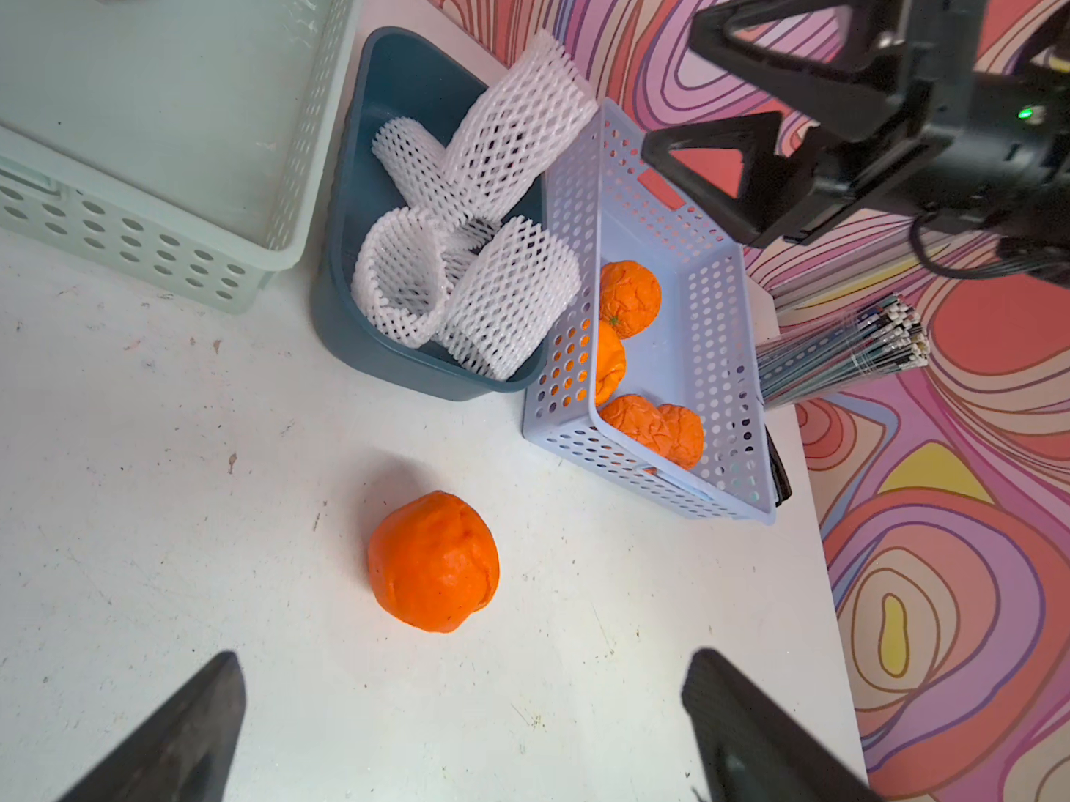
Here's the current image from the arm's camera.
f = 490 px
Prompt: the orange at (435, 568), width
(Unit: m) Just the number.
Response: 0.069

Prompt: Report the depth value at the blue basket at (694, 355). (Unit: m) Just the number.
Response: 0.587

Prompt: Looking at this photo, what's the depth of the orange at (435, 568), in m? Just the number.
Response: 0.257

Prompt: The blue basket at (694, 355) is how far from the orange at (435, 568), in m? Just the number.
Response: 0.458

